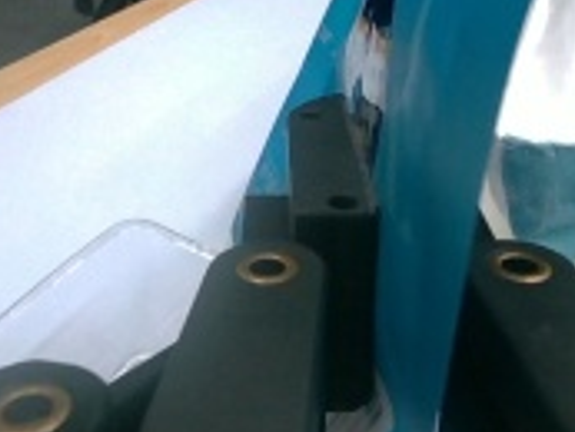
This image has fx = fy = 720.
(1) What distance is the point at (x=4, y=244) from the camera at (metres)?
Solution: 0.365 metres
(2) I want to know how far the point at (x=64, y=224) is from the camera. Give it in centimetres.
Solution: 38.1 centimetres
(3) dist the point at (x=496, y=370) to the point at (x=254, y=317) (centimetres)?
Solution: 2.4 centimetres
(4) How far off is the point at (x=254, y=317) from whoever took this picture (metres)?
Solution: 0.070 metres
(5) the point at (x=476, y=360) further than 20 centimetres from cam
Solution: no
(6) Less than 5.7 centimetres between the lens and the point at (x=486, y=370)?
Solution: no
